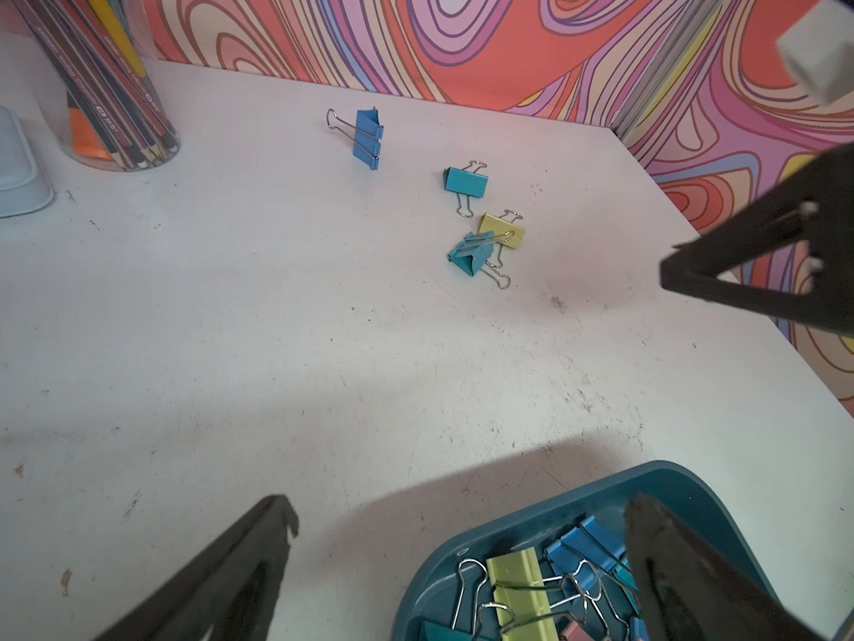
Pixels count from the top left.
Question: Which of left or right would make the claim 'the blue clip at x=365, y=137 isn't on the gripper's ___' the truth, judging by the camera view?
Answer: right

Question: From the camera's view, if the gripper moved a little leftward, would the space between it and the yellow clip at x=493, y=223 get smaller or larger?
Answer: larger

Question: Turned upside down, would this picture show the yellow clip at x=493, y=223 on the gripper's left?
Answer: yes

